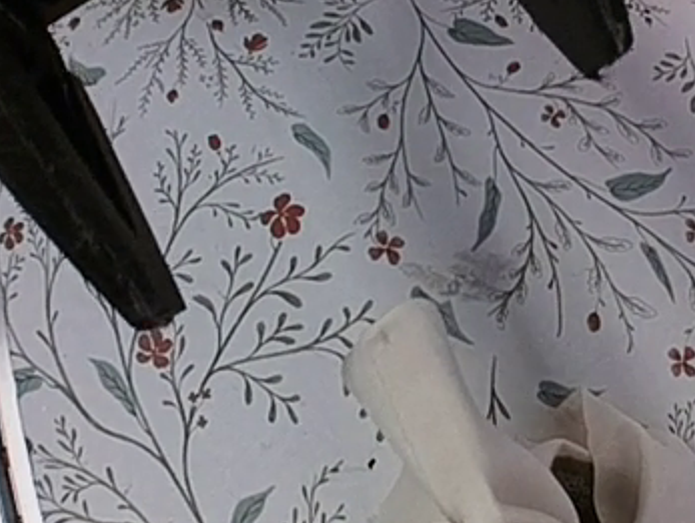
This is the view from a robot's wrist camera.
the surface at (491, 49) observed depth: 32 cm
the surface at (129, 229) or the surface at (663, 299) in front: the surface at (129, 229)
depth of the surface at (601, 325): 26 cm
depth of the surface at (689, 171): 29 cm
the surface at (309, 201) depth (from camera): 29 cm
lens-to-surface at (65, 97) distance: 12 cm
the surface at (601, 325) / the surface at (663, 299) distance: 3 cm
